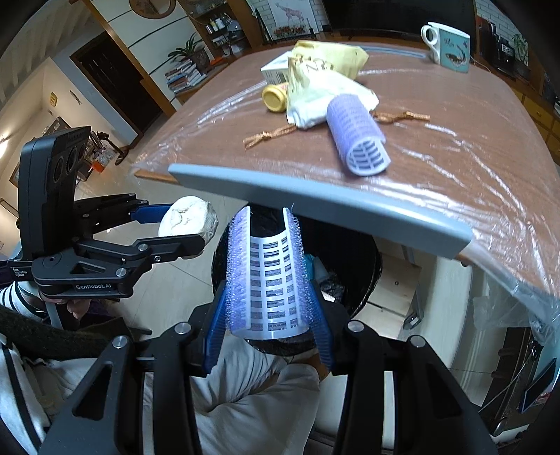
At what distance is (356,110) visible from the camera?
0.442ft

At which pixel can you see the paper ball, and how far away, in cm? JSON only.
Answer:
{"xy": [187, 221], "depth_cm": 16.5}

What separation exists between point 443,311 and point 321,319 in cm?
93.5

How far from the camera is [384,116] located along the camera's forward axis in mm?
174

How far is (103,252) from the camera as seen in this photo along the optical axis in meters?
0.115

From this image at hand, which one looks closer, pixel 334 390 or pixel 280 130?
pixel 280 130

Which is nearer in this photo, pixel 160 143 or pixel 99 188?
pixel 160 143

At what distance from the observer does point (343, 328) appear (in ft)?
0.251

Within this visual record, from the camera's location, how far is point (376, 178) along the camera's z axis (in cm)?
15.0

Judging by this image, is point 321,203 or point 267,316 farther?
point 321,203

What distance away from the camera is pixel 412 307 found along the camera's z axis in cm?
67.5

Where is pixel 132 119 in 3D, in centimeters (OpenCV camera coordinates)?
(-215.6, -183.4, 250.6)

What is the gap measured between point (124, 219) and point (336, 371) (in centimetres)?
20.8

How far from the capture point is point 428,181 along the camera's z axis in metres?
0.132

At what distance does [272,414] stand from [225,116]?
0.471 m

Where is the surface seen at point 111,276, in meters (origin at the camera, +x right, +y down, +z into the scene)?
(-0.092, 0.023, 0.100)

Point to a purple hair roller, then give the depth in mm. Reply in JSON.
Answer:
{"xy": [268, 280], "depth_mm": 109}

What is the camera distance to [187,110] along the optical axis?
14.09 inches

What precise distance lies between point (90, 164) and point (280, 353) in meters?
4.714
